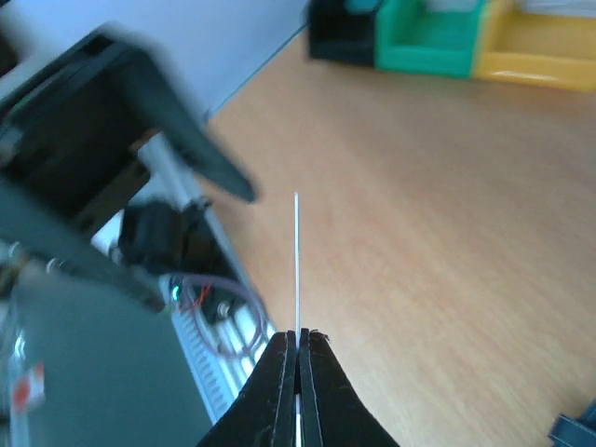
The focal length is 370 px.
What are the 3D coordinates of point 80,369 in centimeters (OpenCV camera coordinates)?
(-35.4, 24.4, 59.7)

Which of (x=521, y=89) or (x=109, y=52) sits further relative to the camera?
(x=521, y=89)

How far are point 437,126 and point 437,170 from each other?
0.198 ft

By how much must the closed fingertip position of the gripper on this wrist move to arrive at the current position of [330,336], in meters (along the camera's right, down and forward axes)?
(0.040, 0.101, 0.330)

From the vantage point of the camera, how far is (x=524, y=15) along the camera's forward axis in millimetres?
434

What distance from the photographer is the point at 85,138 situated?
0.161 metres

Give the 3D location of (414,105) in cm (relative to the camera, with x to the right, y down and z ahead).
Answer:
(15.4, -14.8, 47.0)

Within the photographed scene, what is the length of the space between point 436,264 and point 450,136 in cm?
15.6

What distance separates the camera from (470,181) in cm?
40.7

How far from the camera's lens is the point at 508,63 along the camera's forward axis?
1.286 ft

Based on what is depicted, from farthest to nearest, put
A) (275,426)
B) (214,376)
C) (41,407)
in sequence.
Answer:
(41,407) > (214,376) > (275,426)

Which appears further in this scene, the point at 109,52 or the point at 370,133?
the point at 370,133

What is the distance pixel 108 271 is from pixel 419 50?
44.3 centimetres

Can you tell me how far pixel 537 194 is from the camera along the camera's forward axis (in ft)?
1.220

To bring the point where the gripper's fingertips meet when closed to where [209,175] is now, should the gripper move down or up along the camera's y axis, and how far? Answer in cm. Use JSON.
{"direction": "up", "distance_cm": 5.5}

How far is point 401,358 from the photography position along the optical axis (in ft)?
1.254

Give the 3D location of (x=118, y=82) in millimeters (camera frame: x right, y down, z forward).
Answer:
(-76, -59, 156)

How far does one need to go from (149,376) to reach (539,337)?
1.610ft

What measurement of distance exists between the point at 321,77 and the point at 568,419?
496 millimetres

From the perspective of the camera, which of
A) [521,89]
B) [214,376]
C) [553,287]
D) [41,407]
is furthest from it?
[41,407]

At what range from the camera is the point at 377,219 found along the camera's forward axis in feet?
1.458

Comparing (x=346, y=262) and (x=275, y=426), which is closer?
(x=275, y=426)

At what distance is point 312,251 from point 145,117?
32.4 cm

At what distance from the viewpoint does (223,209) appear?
56.6cm

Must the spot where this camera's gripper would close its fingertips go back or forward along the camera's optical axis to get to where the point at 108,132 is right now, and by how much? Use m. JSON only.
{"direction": "forward", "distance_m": 0.073}

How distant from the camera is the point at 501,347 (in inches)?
13.57

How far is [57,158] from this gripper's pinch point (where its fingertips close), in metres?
0.135
